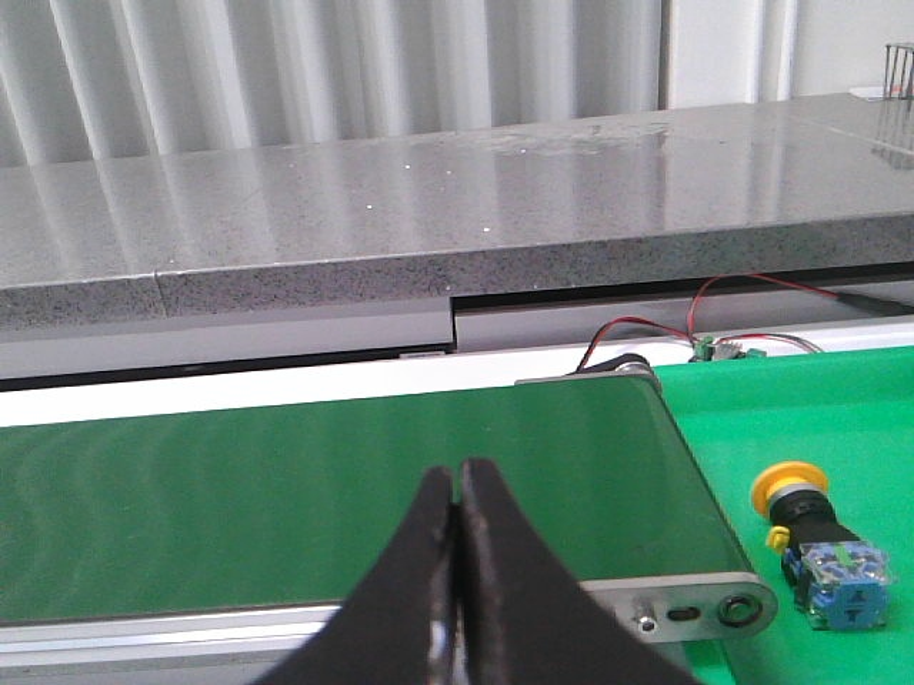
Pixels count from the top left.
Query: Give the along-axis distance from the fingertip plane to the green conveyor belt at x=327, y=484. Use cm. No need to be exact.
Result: ~18 centimetres
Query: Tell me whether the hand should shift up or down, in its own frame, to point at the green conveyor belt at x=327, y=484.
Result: down
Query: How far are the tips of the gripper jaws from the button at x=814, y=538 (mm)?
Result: ~268 millimetres
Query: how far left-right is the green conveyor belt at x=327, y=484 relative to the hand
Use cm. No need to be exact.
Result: left: 6 centimetres
